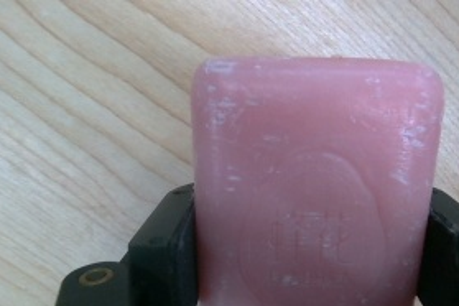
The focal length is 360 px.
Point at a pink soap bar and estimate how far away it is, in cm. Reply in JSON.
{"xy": [318, 127], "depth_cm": 6.7}
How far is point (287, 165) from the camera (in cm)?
6.9
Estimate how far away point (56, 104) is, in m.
0.11
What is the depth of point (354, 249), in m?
0.07
